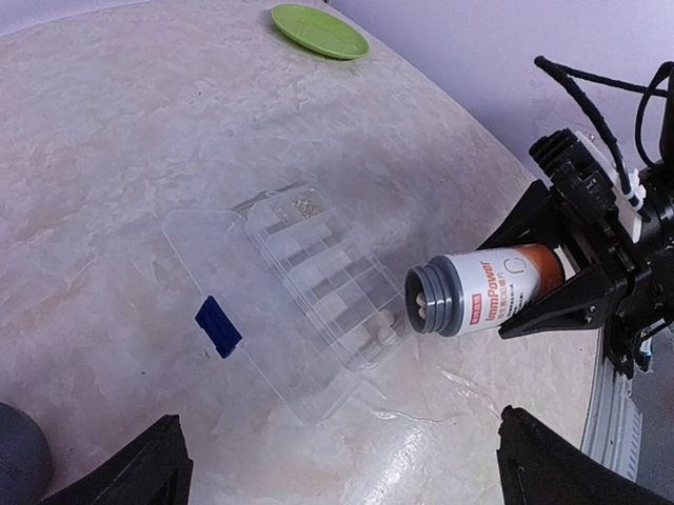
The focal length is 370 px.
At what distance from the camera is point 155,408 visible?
0.16m

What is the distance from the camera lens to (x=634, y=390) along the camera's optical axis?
359 mm

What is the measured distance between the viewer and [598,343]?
1.229 feet

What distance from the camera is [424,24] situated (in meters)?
0.59

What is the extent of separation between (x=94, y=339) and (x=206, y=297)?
7.0 centimetres

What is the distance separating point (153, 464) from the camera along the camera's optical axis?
74 mm

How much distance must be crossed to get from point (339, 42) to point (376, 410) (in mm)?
479

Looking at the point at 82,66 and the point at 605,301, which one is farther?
the point at 82,66

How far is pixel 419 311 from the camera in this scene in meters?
0.21

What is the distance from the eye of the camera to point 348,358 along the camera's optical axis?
0.744 ft

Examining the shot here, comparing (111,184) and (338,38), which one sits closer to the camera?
(111,184)

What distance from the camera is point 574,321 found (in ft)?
0.67

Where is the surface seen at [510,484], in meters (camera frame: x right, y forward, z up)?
(0.048, 0.082, -0.064)

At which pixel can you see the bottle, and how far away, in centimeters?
(484, 294), 20.3 centimeters

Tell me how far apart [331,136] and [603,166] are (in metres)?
0.25

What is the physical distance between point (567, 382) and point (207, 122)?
1.358ft

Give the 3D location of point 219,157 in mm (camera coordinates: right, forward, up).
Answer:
(-91, 269, 74)

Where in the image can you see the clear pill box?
(321,276)

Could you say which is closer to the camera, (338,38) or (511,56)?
(338,38)
